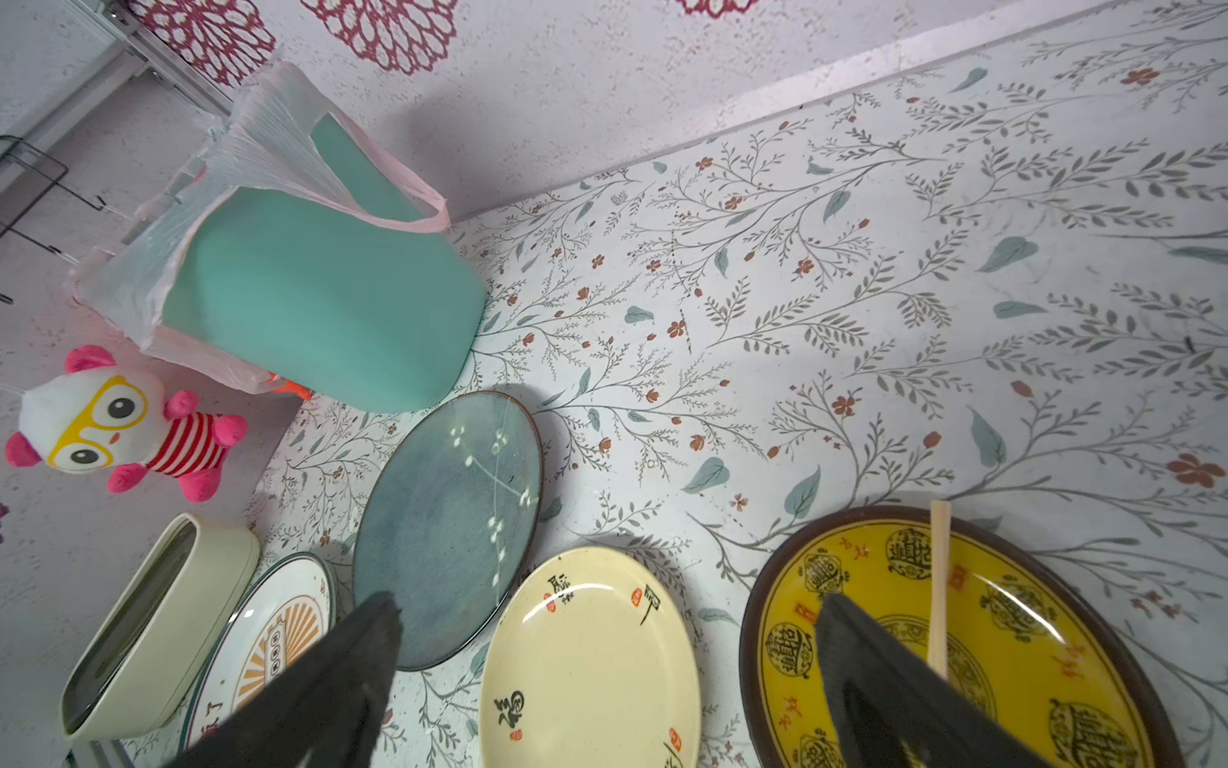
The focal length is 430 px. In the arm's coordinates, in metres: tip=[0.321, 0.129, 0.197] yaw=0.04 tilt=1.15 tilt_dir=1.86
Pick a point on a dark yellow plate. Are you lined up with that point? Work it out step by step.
Dark yellow plate: pixel (1042, 667)
Spot straight below the gripper: (781, 670)
Offset right in the image: about 0.107 m
Offset up in the image: about -0.001 m
Image right, in the arm's axes = (cos(yaw), sin(yaw)) = (cos(0.04), sin(0.04)) = (0.999, 0.040)
Image up, in the arm's axes = (-sin(yaw), cos(yaw)) = (-0.040, 0.999)
Move = offset right * image right + offset up * image up = 0.107 * (0.999, 0.040) + (-0.001) * (-0.040, 0.999) = (0.107, 0.003) m
New position = tip + move = (0.321, 0.129) + (0.107, 0.003) = (0.428, 0.132) m
Length of the move = sqrt(0.107^2 + 0.003^2) = 0.107 m
Lined up (within 0.02 m)? 0.107 >= 0.02, so no
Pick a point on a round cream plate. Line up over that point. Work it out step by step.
Round cream plate: pixel (590, 681)
Spot straight below the gripper: (781, 670)
Offset right in the image: about -0.117 m
Offset up in the image: about -0.003 m
Image right, in the arm's axes = (cos(yaw), sin(yaw)) = (cos(0.04), sin(0.04)) = (0.999, 0.040)
Image up, in the arm's axes = (-sin(yaw), cos(yaw)) = (-0.040, 0.999)
Move = offset right * image right + offset up * image up = -0.117 * (0.999, 0.040) + (-0.003) * (-0.040, 0.999) = (-0.117, -0.008) m
New position = tip + move = (0.321, 0.129) + (-0.117, -0.008) = (0.204, 0.121) m
Length of the move = sqrt((-0.117)^2 + (-0.008)^2) = 0.117 m
Lined up already (within 0.02 m)? 0.117 >= 0.02, so no
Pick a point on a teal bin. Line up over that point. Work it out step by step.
Teal bin: pixel (343, 302)
Spot straight below the gripper: (781, 670)
Offset right in the image: about -0.287 m
Offset up in the image: about 0.254 m
Image right, in the arm's axes = (cos(yaw), sin(yaw)) = (cos(0.04), sin(0.04)) = (0.999, 0.040)
Image up, in the arm's axes = (-sin(yaw), cos(yaw)) = (-0.040, 0.999)
Move = offset right * image right + offset up * image up = -0.287 * (0.999, 0.040) + 0.254 * (-0.040, 0.999) = (-0.297, 0.242) m
New position = tip + move = (0.321, 0.129) + (-0.297, 0.242) = (0.024, 0.371) m
Length of the move = sqrt((-0.297)^2 + 0.242^2) = 0.383 m
Lined up already (within 0.02 m)? 0.383 >= 0.02, so no
